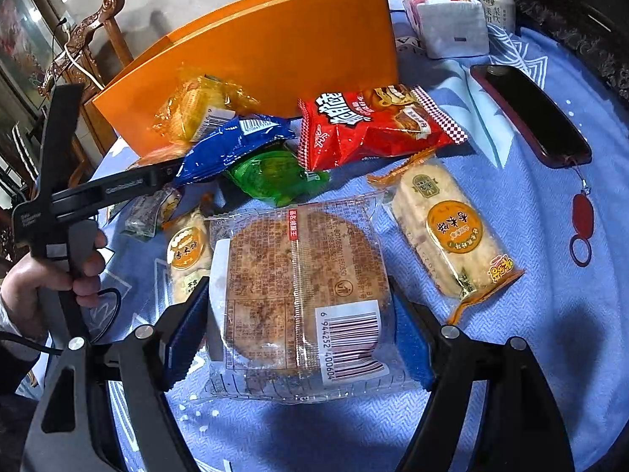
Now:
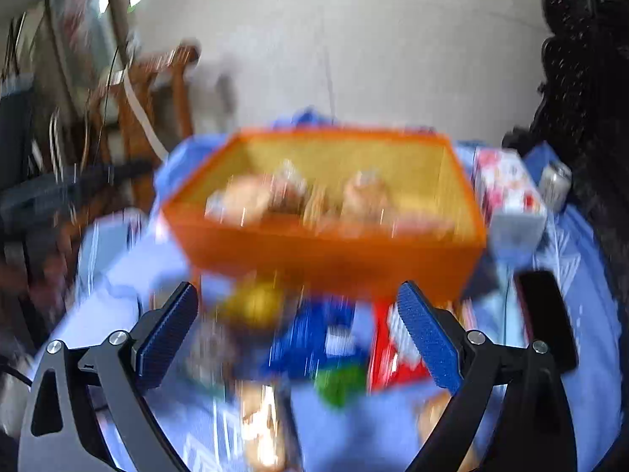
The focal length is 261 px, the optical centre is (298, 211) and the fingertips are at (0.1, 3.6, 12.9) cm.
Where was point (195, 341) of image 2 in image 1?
[134, 201]
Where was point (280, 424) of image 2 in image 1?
[206, 239]
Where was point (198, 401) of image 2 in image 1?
[139, 246]
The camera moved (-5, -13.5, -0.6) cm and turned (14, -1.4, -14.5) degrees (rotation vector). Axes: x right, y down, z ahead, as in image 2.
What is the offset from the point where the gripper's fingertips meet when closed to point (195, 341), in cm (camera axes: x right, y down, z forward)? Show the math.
Match in image 1: (134, 201)
Lens distortion: too large to triangulate
Depth by eye ≈ 24.5 cm
Right of the camera ≈ -11.3 cm
Down from the camera ≈ 14.3 cm
Offset = (right, down, depth) - fingertips = (-11.3, 14.3, 24.5) - (0.1, 3.6, 12.9) = (-11.4, 10.7, 11.6) cm
Between the fingers? no
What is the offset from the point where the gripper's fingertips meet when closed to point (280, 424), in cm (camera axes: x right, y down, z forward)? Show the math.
Match in image 1: (206, 239)
Lens distortion: too large to triangulate
Depth by eye ≈ 16.7 cm
Right of the camera ≈ -1.5 cm
Down from the camera ≈ 18.1 cm
Offset = (right, down, depth) - fingertips = (-1.5, 18.1, 16.7) - (0.1, 3.6, 12.9) = (-1.6, 14.5, 3.8) cm
Between the fingers? no
